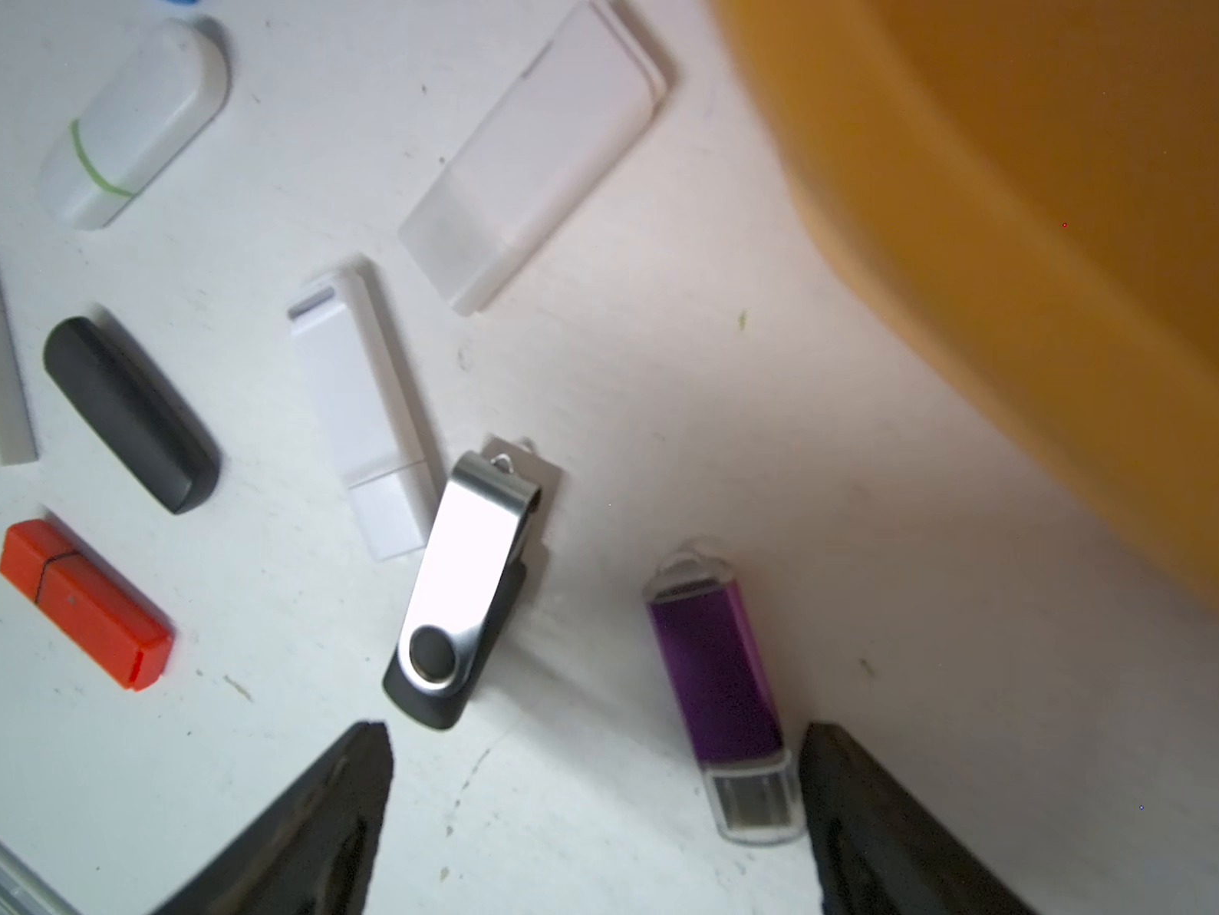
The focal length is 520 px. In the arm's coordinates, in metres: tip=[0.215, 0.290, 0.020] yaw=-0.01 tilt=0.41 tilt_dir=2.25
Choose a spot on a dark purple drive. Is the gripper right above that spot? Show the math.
Dark purple drive: pixel (712, 669)
Spot straight below the gripper: (599, 709)
Error right in the image ≈ 0.022 m
Error up in the image ≈ 0.015 m
Image right, in the arm's axes = (cos(yaw), sin(yaw)) = (cos(-0.01), sin(-0.01)) = (1.000, -0.010)
Image up, in the arm's axes = (-sin(yaw), cos(yaw)) = (0.010, 1.000)
Move = error right × image right + error up × image up = 0.022 × (1.000, -0.010) + 0.015 × (0.010, 1.000) = (0.022, 0.015) m
Target = tip + move = (0.215, 0.290) + (0.022, 0.015) = (0.237, 0.305) m
Distance to move = √(0.022² + 0.015²) = 0.027 m
Lined up (within 0.02 m)? 0.027 ≥ 0.02, so no
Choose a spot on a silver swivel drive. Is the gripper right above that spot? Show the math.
Silver swivel drive: pixel (474, 558)
Spot straight below the gripper: (599, 709)
Error right in the image ≈ -0.023 m
Error up in the image ≈ 0.032 m
Image right, in the arm's axes = (cos(yaw), sin(yaw)) = (cos(-0.01), sin(-0.01)) = (1.000, -0.010)
Image up, in the arm's axes = (-sin(yaw), cos(yaw)) = (0.010, 1.000)
Move = error right × image right + error up × image up = -0.023 × (1.000, -0.010) + 0.032 × (0.010, 1.000) = (-0.023, 0.032) m
Target = tip + move = (0.215, 0.290) + (-0.023, 0.032) = (0.192, 0.322) m
Distance to move = √((-0.023)² + 0.032²) = 0.039 m
Lined up (within 0.02 m)? 0.039 ≥ 0.02, so no
